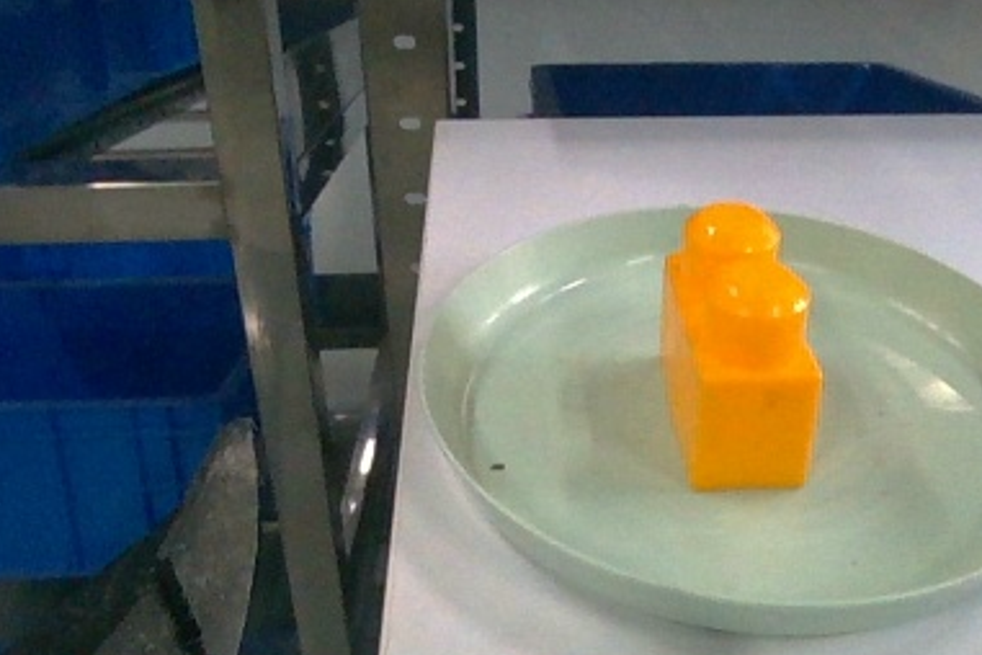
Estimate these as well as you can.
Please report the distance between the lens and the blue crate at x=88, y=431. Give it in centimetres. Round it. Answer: 84 cm
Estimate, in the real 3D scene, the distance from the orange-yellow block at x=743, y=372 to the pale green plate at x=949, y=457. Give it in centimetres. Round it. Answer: 7 cm
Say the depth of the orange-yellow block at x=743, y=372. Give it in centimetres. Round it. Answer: 26 cm
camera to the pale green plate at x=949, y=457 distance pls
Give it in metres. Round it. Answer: 0.29 m
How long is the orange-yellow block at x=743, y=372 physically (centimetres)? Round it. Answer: 8 cm
